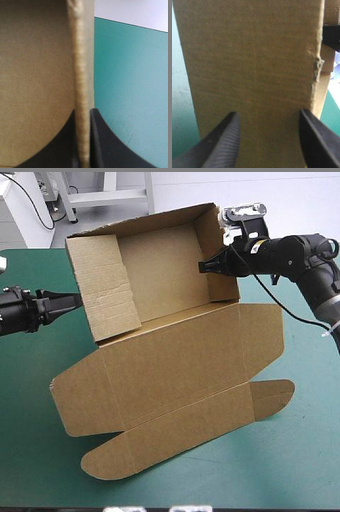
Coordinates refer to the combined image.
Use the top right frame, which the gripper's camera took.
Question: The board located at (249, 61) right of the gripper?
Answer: No

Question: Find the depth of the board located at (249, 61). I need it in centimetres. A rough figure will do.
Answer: 12 cm

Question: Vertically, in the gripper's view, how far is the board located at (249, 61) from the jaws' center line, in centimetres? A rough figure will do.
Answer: 4 cm up

